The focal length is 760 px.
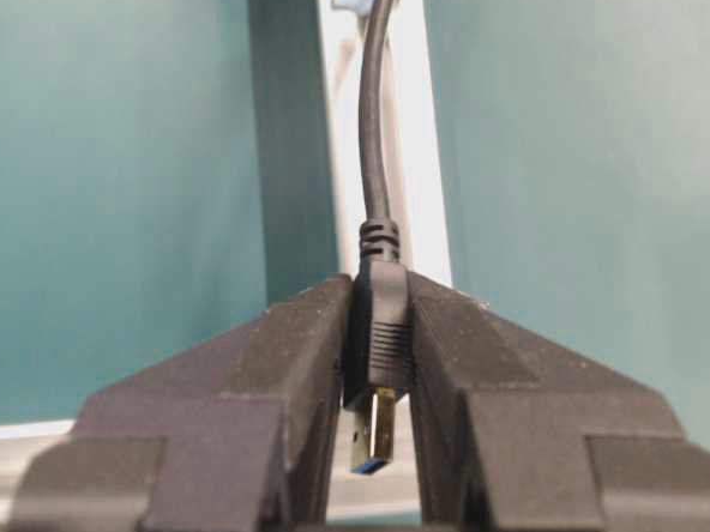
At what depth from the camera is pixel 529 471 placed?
0.229 feet

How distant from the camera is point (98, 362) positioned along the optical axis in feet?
0.724

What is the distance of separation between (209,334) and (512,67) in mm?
127

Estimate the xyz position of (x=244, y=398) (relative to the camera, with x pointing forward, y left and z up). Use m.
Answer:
(0.080, 0.012, -0.014)

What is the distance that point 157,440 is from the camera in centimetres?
7.3

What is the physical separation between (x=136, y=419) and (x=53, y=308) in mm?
161

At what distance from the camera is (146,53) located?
0.781 ft

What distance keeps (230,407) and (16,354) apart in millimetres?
166

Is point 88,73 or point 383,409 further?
point 88,73

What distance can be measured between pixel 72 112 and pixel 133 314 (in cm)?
6.6

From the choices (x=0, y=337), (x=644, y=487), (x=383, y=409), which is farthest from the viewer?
(x=0, y=337)

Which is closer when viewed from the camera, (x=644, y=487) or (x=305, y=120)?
(x=644, y=487)

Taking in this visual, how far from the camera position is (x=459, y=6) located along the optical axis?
0.248m

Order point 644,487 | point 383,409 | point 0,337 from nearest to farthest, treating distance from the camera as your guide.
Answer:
point 644,487 < point 383,409 < point 0,337

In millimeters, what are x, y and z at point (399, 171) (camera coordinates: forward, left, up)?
(206, -12, 25)

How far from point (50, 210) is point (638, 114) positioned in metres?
0.186

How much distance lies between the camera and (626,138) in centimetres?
24.3

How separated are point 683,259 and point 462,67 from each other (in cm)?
9.2

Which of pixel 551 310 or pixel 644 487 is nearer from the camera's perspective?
pixel 644 487

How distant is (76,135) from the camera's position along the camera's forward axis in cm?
23.2

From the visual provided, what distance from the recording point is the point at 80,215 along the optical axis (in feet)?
0.747

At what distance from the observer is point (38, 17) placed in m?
0.238

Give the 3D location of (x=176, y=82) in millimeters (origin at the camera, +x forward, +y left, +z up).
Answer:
(237, 55, 57)
